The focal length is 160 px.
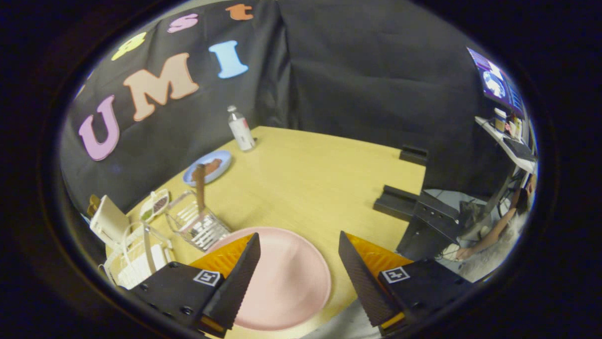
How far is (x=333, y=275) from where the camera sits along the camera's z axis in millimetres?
178

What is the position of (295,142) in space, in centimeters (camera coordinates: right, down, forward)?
(-2.0, -11.3, 57.7)

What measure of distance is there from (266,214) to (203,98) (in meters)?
0.785

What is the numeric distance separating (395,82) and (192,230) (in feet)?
3.220

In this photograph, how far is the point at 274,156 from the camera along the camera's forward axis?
0.518 metres

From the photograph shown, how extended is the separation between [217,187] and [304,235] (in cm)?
32.0

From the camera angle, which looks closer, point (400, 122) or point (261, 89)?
point (400, 122)

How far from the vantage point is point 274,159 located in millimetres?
497

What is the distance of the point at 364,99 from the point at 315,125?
0.433 meters

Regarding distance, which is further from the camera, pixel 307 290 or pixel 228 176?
pixel 228 176

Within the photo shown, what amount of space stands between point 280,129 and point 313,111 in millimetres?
440

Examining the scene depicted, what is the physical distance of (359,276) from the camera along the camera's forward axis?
0.256 feet

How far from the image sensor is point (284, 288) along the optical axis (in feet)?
0.555

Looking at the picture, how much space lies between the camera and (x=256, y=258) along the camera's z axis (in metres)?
0.118

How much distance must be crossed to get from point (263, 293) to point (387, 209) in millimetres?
249

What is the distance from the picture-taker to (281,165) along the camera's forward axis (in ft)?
1.511

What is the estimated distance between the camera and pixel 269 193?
0.362 m

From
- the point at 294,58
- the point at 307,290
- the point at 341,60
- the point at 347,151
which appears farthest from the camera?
the point at 294,58

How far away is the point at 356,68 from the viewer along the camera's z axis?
690 millimetres

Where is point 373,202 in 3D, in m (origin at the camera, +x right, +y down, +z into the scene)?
(0.134, 0.070, 0.276)

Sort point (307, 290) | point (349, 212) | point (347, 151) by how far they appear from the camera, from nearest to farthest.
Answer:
point (307, 290) < point (349, 212) < point (347, 151)

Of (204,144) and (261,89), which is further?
(261,89)

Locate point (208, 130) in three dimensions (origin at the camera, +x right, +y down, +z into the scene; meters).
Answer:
(-0.499, -0.248, 0.756)
